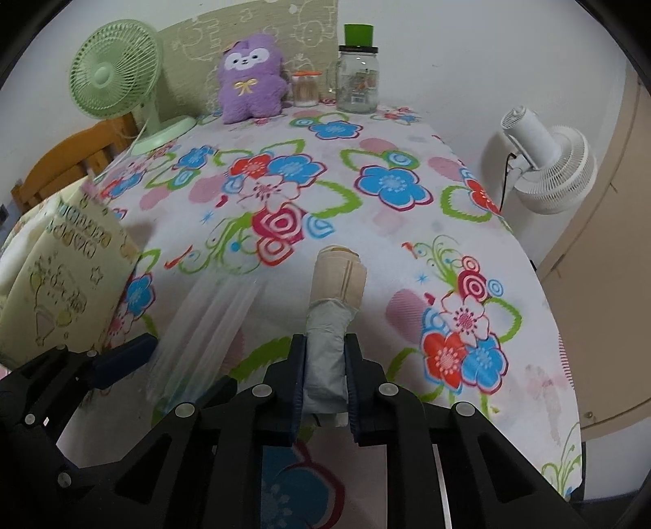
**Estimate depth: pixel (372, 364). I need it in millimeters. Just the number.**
95

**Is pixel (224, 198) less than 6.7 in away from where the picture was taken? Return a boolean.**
False

